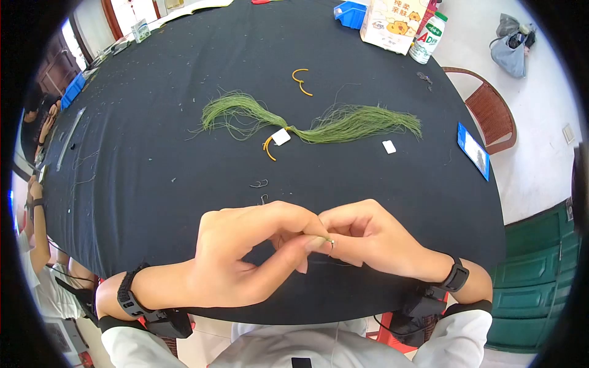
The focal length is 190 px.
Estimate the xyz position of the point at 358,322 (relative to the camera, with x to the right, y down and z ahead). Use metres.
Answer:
(0.139, 0.318, 0.354)

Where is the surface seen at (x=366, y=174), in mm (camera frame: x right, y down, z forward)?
(90, -21, 243)

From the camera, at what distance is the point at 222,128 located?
240 millimetres

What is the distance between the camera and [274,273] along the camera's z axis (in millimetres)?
105

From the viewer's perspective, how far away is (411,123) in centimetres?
28.1

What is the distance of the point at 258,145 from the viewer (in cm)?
23.7

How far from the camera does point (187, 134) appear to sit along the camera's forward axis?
0.751 feet

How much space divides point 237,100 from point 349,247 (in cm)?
25.4

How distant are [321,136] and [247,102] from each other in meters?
0.125

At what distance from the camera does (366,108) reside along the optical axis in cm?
28.1

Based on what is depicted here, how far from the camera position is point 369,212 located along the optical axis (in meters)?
0.156

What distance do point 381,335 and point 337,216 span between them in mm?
602

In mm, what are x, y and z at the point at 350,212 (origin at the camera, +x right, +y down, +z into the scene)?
(44, 20, 159)

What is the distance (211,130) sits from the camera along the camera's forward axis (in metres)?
0.238

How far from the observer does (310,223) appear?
0.353 ft

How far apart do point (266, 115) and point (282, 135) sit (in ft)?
0.134
